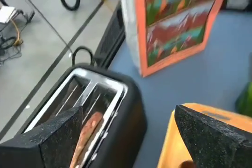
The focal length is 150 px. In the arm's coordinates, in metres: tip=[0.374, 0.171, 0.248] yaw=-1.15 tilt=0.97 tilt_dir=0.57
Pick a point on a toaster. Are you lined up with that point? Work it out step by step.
Toaster: at (108, 107)
Going straight down, the gripper lands at: (149, 162)
Gap right in the picture ≈ -0.041 m
Gap up in the picture ≈ 0.043 m
Picture right, in the arm's axes = (cos(yaw), sin(yaw)) = (cos(-1.15), sin(-1.15)) = (0.408, -0.913)
Picture up, in the arm's axes = (-sin(yaw), cos(yaw)) = (0.913, 0.408)
Move = gap right · picture right + gap up · picture up = -0.041 · (0.408, -0.913) + 0.043 · (0.913, 0.408) = (0.023, 0.055) m
Goal = tip + move = (0.374, 0.171) + (0.023, 0.055) = (0.397, 0.226) m
Length of the move = √(0.023² + 0.055²) = 0.060 m
Lined up (within 0.02 m)? 0.060 ≥ 0.02, so no
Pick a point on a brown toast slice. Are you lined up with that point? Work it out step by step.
Brown toast slice: at (89, 133)
Going straight down, the gripper lands at: (149, 162)
Gap right in the picture ≈ -0.064 m
Gap up in the picture ≈ 0.009 m
Picture right, in the arm's axes = (cos(yaw), sin(yaw)) = (cos(-1.15), sin(-1.15)) = (0.408, -0.913)
Picture up, in the arm's axes = (-sin(yaw), cos(yaw)) = (0.913, 0.408)
Move = gap right · picture right + gap up · picture up = -0.064 · (0.408, -0.913) + 0.009 · (0.913, 0.408) = (-0.018, 0.062) m
Goal = tip + move = (0.374, 0.171) + (-0.018, 0.062) = (0.356, 0.233) m
Length of the move = √((-0.018)² + 0.062²) = 0.065 m
Lined up (within 0.02 m)? 0.065 ≥ 0.02, so no
